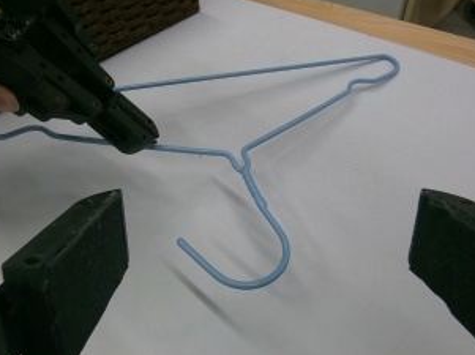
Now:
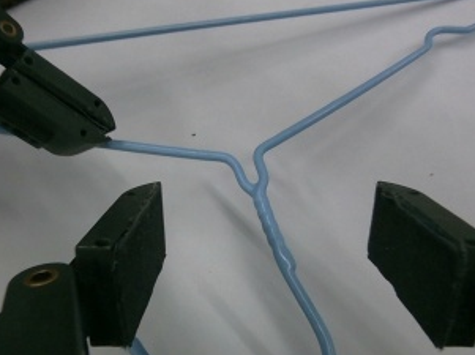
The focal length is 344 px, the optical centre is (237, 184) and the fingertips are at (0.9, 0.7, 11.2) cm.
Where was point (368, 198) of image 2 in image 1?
[315, 183]
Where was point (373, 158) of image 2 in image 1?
[317, 160]
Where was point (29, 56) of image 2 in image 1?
[118, 95]
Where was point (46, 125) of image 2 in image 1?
[124, 132]
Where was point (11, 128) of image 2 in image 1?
[106, 133]
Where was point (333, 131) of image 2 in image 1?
[291, 142]
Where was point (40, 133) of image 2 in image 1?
[119, 137]
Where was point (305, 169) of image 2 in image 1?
[273, 167]
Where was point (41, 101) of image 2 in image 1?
[122, 117]
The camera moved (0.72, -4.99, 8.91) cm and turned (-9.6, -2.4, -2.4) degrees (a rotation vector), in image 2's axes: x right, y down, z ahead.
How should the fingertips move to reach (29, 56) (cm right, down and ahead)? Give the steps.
Same point in image 1: (118, 95)
Lens distortion: small
Without the rotation = (118, 95) rotated by (9.6, 2.4, 2.4) degrees = (132, 27)
Parallax in x = 132 - 29 = 103 px
Pixels from centre = 132 - 237 = -105 px
Depth = (focal length · move right - pixels from centre · move ahead) / parallax = (344 · 0.72 - (-105) · 8.91) / 103 = (247.68 - (-935.55)) / 103 = 1183.23 / 103 = 11.5 cm
Right of the camera = (x - centre x) · depth / focal length = (29 - 237) · 11.5 / 344 = -7.0 cm
Down from the camera = (y - centre y) · depth / focal length = (56 - 184) · 11.5 / 344 = -4.3 cm
From the fingertips = (right, down, depth) - fingertips = (-7.0, -4.3, 11.5) - (0.9, 0.7, 11.2) = (-7.9, -5.0, 0.3) cm
Between the fingers? no
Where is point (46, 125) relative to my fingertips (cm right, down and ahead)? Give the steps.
Same point in image 1: (124, 132)
Lens distortion: small
Without the rotation = (124, 132) rotated by (9.6, 2.4, 2.4) degrees = (139, 67)
Parallax in x = 139 - 46 = 93 px
Pixels from centre = 139 - 237 = -98 px
Depth = (focal length · move right - pixels from centre · move ahead) / parallax = (344 · 0.72 - (-98) · 8.91) / 93 = (247.68 - (-873.18)) / 93 = 1120.86 / 93 = 12.1 cm
Right of the camera = (x - centre x) · depth / focal length = (46 - 237) · 12.1 / 344 = -6.7 cm
Down from the camera = (y - centre y) · depth / focal length = (125 - 184) · 12.1 / 344 = -2.1 cm
From the fingertips = (right, down, depth) - fingertips = (-6.7, -2.1, 12.1) - (0.9, 0.7, 11.2) = (-7.6, -2.8, 0.9) cm
Between the fingers? no
